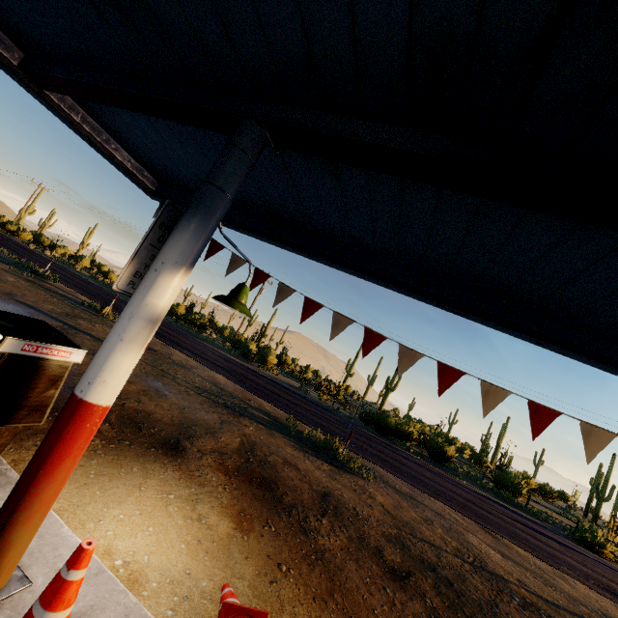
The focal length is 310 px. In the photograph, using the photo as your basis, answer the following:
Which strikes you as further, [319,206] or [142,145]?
[142,145]

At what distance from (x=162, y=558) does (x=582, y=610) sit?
9.72m

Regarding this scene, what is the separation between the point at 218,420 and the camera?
7.94 m

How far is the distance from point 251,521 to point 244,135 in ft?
16.3

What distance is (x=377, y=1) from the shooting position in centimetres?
158

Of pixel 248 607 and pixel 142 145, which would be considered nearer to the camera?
pixel 248 607

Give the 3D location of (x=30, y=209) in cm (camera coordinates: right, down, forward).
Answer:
(-5826, -2090, 6462)

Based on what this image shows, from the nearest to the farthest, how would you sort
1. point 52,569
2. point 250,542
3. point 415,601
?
point 52,569, point 250,542, point 415,601

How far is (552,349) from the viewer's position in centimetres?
372

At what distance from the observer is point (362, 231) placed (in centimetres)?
392

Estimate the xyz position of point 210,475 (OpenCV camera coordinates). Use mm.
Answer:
(-1645, 2769, 5137)

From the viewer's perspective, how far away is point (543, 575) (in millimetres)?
8164

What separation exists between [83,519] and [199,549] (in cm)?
129

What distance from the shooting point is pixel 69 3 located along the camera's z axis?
2.64 metres

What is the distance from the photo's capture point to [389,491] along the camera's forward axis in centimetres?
894

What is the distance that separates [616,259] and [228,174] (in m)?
3.11

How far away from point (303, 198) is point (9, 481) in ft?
14.0

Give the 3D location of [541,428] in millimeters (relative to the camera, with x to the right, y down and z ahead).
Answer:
(2532, 1300, 3369)

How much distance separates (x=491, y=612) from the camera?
514 cm

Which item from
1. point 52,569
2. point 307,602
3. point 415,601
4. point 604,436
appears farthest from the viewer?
point 415,601

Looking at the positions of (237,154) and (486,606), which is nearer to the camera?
(237,154)

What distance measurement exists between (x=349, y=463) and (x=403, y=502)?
6.00ft

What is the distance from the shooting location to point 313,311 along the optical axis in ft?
14.7
